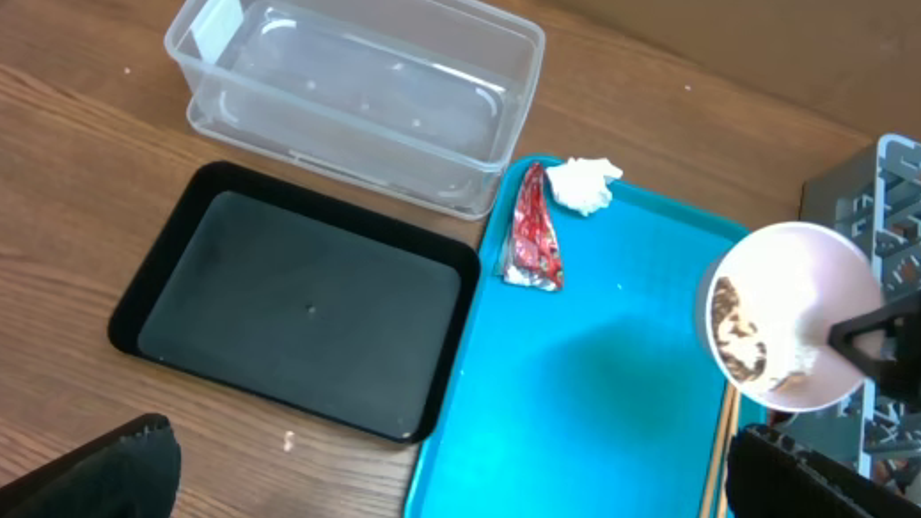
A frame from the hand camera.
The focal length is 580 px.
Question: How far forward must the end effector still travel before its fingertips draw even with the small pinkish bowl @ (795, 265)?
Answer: That'd be 30.1 cm.

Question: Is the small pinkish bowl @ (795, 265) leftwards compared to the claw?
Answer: No

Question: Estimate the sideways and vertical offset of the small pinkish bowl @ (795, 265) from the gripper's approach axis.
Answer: Shift 25.0 cm right and 12.8 cm down.

